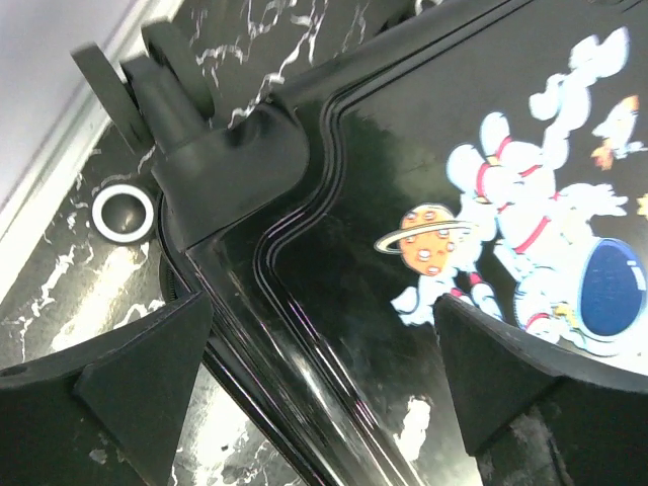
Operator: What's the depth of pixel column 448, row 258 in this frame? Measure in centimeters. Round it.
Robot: 21
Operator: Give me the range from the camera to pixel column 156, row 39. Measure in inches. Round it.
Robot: 8
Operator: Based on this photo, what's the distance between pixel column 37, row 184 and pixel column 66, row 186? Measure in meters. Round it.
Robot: 0.02
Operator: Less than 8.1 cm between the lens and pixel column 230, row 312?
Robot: no
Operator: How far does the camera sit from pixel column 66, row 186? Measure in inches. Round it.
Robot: 14
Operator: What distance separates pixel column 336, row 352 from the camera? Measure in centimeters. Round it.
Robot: 19
